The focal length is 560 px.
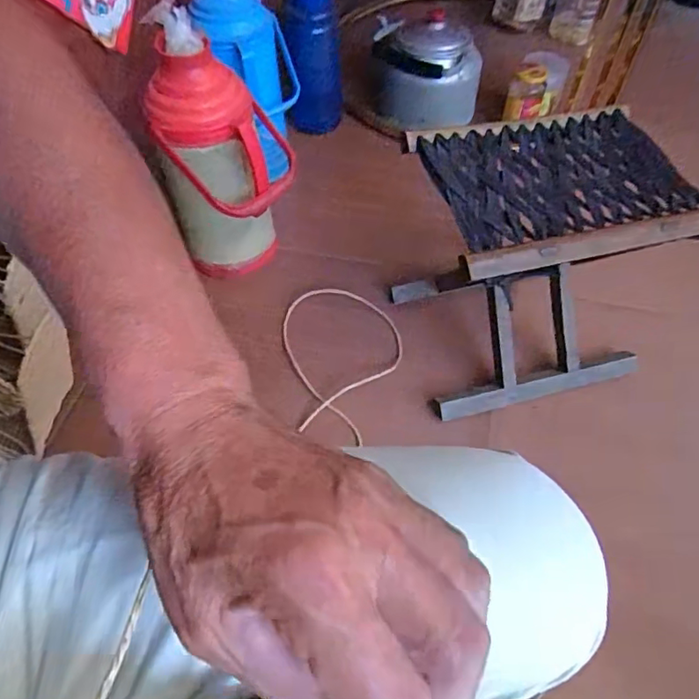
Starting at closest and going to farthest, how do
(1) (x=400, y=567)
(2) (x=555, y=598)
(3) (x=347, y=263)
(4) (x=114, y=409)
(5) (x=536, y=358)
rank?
(1) (x=400, y=567)
(4) (x=114, y=409)
(2) (x=555, y=598)
(5) (x=536, y=358)
(3) (x=347, y=263)

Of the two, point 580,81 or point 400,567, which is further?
point 580,81

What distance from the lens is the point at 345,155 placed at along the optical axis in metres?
1.134

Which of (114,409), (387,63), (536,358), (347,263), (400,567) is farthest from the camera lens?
(387,63)

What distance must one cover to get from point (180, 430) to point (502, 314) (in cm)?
60.7

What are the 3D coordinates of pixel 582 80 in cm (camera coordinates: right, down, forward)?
(47.9, -55.3, 112.3)

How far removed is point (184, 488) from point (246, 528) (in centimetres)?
3.2

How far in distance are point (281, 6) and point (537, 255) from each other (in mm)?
781

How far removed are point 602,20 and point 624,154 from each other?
601 mm

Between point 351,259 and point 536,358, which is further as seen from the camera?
point 351,259

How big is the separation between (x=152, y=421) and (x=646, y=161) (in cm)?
67.0

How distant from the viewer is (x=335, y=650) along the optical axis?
16.4 centimetres

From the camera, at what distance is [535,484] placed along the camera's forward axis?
26.9cm

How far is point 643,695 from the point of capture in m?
0.601

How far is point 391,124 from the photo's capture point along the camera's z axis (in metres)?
1.236

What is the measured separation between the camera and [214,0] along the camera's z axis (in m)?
0.843

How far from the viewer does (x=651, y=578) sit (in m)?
0.671

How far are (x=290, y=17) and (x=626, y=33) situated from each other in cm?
66.5

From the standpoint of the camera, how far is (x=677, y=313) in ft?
2.895

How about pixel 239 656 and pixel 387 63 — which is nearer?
pixel 239 656

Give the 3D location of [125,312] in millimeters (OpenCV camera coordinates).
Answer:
(-89, -15, 224)

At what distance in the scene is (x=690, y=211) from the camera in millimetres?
586

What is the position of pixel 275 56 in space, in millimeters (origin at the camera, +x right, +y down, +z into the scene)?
(-124, -496, 935)
